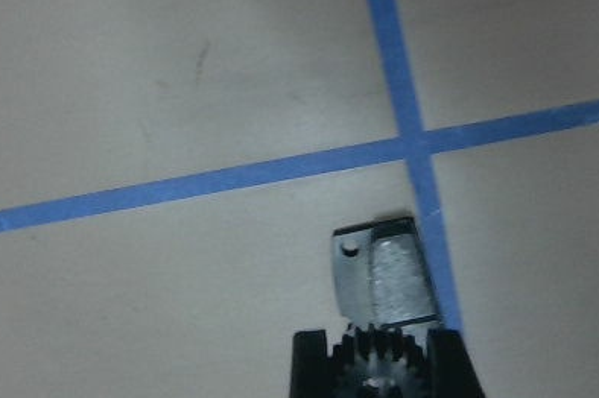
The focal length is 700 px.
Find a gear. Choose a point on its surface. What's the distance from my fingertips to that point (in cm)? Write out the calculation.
Where the fingertips would meet: pixel (376, 373), depth ≈ 16.0 cm
Gear: pixel (380, 395), depth ≈ 13.6 cm
Forward = object depth − fingertip depth = 13.6 − 16.0 = -2.4 cm
Right of the fingertips ≈ -0.1 cm
Down from the fingertips ≈ -0.4 cm
Straight-line distance = √(forward² + right² + down²) = √((-2.4)² + (-0.1)² + (-0.4)²) = 2.4 cm
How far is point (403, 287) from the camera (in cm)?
28.5
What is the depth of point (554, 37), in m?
0.249
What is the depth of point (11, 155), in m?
0.266
